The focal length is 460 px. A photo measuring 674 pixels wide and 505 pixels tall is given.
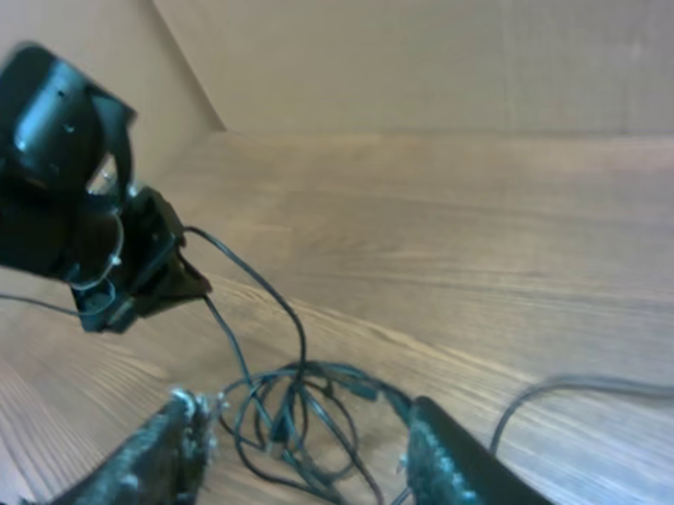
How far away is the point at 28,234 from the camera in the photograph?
0.817 feet

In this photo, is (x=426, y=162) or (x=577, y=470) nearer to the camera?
(x=577, y=470)

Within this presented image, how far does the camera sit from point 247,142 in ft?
3.325

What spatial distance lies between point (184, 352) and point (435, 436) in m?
0.595

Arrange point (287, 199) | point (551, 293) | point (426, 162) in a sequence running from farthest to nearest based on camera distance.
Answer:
point (287, 199), point (426, 162), point (551, 293)

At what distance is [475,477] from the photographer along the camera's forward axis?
0.064m

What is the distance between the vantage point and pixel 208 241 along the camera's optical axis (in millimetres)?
784

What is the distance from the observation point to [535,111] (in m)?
0.656

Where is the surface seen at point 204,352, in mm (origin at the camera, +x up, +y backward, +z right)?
(-135, -604, -179)

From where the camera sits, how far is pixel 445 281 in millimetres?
546

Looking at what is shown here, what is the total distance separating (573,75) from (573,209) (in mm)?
182

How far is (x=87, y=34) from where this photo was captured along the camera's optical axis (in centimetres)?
88.0

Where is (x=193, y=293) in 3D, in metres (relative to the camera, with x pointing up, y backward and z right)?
(-0.034, -0.373, -0.120)

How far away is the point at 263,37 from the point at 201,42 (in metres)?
0.182

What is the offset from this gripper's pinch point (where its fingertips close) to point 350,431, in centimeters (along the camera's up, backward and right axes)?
(-14.5, -36.4, 1.8)

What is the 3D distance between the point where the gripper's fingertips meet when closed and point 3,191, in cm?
23.3

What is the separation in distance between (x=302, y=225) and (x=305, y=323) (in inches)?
7.77

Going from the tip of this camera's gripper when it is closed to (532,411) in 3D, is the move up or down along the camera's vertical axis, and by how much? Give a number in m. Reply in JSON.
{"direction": "down", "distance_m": 0.107}

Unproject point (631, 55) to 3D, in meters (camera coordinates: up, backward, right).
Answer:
(0.230, -0.543, 0.342)

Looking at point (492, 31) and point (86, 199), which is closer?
point (86, 199)

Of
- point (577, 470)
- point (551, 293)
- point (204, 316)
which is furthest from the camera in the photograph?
point (204, 316)

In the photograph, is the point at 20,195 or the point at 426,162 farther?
the point at 426,162

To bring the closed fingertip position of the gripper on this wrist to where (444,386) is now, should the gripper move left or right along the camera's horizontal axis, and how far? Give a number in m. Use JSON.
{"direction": "right", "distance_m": 0.111}

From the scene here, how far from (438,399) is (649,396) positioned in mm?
173

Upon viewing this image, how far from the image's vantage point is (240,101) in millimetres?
990

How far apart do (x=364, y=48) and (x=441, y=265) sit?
38.7cm

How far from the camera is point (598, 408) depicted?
1.300ft
